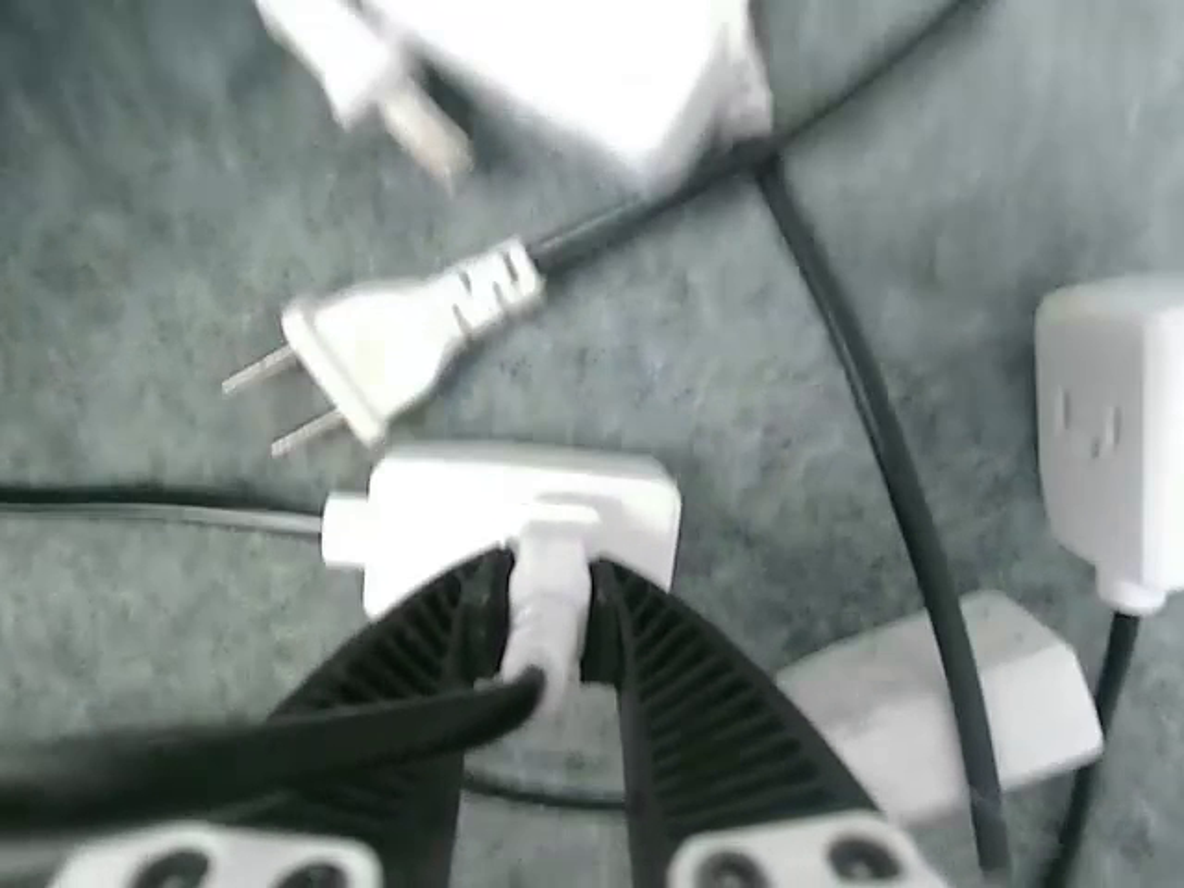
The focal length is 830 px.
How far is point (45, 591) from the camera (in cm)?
14.9
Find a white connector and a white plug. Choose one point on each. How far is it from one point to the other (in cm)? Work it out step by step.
White connector: at (376, 343), depth ≈ 13.4 cm
White plug: at (1107, 333), depth ≈ 13.2 cm
Difference across the image ≈ 11.6 cm
Depth difference = 13.4 − 13.2 = 0.2 cm
Distance = √(difference across the image² + depth difference²) = √(11.6² + 0.2²) = 11.6 cm
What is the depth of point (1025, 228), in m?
0.146
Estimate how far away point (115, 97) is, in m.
0.132
